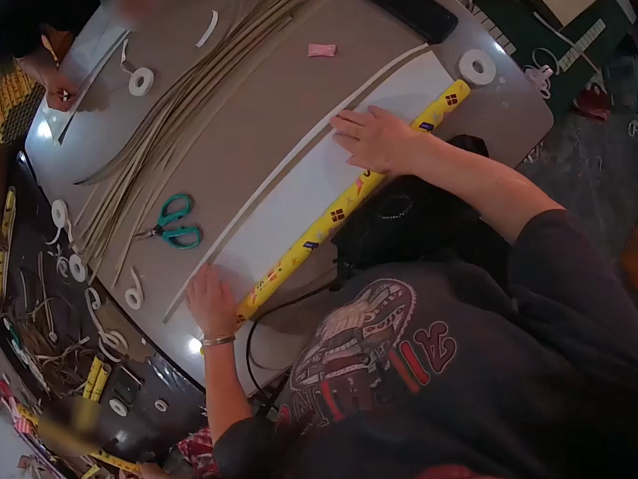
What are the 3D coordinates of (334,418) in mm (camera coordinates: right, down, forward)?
(9, 150, 218)

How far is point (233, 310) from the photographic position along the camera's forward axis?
51.2 cm

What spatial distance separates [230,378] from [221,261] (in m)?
0.207

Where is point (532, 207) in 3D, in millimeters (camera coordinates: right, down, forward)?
(234, -34, 267)

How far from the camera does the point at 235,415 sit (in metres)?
0.385

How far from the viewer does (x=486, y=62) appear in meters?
0.389

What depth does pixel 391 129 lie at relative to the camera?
367 millimetres

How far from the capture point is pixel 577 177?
1031mm

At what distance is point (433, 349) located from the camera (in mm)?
198

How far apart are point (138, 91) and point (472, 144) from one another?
0.613 m

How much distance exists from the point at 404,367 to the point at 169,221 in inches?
18.78

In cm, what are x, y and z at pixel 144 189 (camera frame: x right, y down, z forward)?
(-34.4, -9.4, 50.6)

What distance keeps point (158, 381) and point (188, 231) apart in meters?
0.443

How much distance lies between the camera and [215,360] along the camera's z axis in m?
0.449

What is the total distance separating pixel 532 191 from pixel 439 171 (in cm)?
11.9

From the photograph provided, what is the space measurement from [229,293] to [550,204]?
511mm

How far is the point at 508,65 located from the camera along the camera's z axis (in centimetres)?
39.1

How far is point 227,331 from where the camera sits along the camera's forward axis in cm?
50.5
